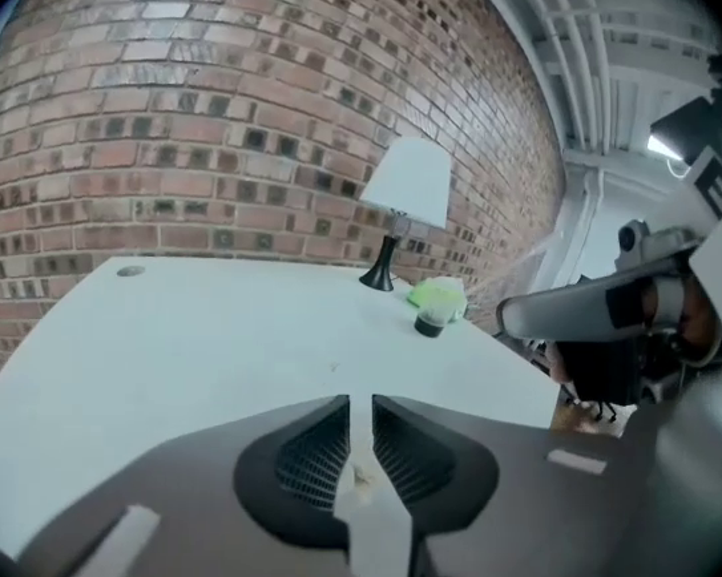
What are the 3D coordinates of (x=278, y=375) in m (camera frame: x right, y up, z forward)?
(-0.084, -0.089, 0.186)

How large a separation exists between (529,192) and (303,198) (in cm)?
170.5

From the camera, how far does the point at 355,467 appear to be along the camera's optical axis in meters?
0.124

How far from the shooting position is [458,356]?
0.302 metres

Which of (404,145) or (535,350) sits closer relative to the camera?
(404,145)

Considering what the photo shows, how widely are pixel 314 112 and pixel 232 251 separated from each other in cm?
39.6

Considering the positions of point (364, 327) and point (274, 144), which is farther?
point (274, 144)

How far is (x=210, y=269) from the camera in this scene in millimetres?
359

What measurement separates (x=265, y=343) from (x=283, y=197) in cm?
37.7

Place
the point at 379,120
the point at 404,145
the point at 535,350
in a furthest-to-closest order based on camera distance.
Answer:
1. the point at 535,350
2. the point at 379,120
3. the point at 404,145

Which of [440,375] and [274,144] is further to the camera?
[274,144]

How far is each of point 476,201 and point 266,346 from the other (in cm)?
106.0

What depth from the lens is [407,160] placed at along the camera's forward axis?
1.215ft

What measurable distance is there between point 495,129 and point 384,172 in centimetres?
87.9

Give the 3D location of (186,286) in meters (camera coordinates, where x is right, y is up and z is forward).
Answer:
(-0.294, 0.006, 0.276)

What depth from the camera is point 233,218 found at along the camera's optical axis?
40.9 cm

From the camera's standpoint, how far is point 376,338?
11.69 inches

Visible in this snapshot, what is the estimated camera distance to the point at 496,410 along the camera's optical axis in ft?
0.665

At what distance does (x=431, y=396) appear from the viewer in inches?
8.21

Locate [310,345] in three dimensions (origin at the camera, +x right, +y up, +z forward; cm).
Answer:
(-6.4, -7.2, 24.5)

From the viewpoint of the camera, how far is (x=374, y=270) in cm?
51.3

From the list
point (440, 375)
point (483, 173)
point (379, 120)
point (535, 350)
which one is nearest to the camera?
point (440, 375)

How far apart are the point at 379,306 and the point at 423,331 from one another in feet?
0.348
